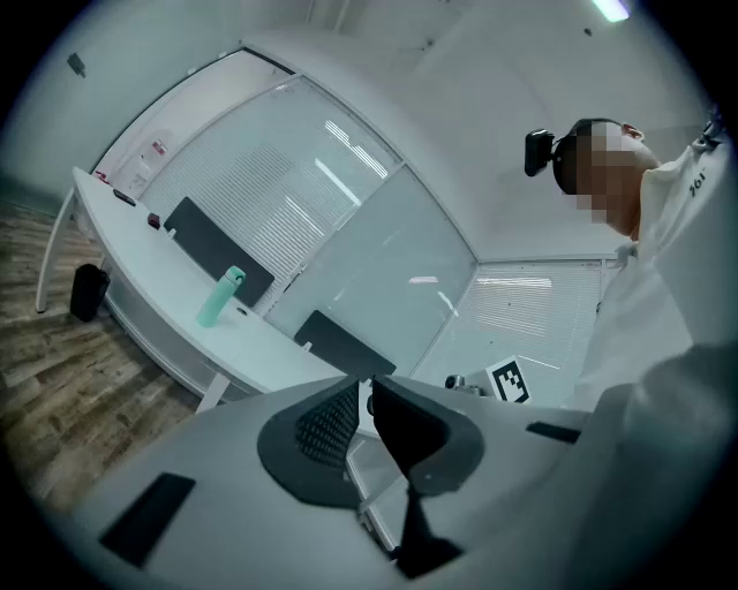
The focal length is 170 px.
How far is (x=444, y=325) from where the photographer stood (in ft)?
5.006

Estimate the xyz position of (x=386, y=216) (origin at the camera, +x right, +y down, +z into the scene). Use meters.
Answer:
(0.138, -0.582, 1.253)

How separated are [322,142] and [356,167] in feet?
1.064

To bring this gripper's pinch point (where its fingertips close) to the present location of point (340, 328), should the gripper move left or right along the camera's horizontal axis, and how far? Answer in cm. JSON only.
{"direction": "left", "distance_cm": 19.2}

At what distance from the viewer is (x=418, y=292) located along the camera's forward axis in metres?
1.394

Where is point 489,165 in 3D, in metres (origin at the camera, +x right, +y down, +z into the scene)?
(1.291, -1.364, 1.389)

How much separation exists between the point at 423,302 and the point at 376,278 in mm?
483

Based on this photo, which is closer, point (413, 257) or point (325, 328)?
point (325, 328)

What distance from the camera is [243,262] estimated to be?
2.849 feet

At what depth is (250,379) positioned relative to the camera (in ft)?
1.401

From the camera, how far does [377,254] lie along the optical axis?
123.7 cm

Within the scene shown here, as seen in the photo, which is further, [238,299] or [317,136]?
[317,136]

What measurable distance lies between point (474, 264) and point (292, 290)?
69.21 inches

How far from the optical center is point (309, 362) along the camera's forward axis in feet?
2.942

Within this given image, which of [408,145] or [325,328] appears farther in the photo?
[408,145]

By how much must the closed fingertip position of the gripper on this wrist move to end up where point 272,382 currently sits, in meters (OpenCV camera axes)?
(-0.325, 0.244, 0.387)

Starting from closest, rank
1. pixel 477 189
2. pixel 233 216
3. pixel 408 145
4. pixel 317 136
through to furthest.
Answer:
1. pixel 233 216
2. pixel 317 136
3. pixel 408 145
4. pixel 477 189

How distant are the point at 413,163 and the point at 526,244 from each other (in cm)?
132.8

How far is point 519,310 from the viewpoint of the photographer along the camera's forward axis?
1084 millimetres

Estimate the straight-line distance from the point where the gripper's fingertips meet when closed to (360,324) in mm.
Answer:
1117

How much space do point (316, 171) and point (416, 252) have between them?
97.2cm

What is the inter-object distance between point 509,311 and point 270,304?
1.714 metres

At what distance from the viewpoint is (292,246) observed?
101.4 centimetres

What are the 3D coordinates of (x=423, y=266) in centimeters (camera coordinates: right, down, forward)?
(46.0, -21.6, 140.4)

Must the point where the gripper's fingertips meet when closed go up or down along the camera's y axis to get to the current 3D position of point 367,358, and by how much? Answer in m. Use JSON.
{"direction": "down", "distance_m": 0.429}

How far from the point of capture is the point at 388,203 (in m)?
1.254

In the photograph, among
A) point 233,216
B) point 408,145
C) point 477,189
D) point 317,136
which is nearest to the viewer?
point 233,216
